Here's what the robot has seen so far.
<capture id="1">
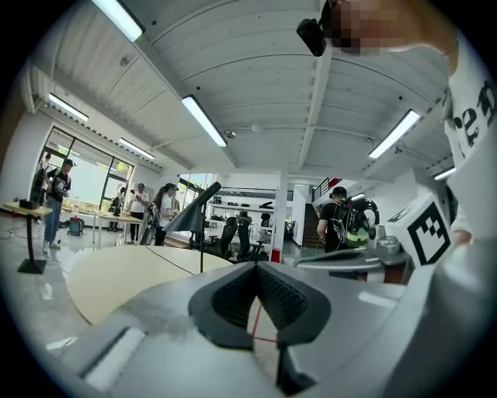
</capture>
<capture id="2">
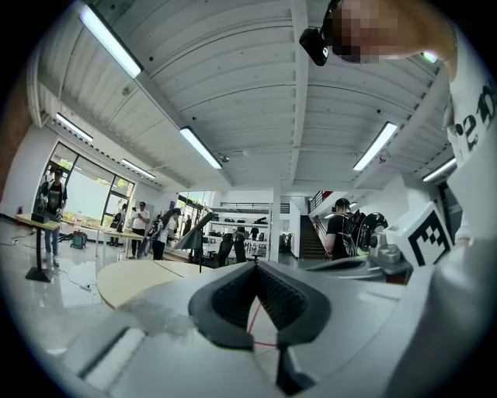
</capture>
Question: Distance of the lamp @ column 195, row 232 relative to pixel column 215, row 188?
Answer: 10.0 feet

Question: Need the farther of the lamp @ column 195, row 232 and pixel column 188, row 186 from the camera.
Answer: pixel column 188, row 186

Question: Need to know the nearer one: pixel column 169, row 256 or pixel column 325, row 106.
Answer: pixel column 325, row 106

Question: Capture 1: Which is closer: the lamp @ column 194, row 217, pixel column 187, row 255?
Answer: the lamp @ column 194, row 217

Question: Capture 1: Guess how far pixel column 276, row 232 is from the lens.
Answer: 8.4 feet

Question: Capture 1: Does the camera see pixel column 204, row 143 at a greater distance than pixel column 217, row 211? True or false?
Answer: false

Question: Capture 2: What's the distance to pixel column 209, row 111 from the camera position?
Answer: 4.3 feet

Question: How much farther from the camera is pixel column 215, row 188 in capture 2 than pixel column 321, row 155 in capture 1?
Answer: 4.1 feet

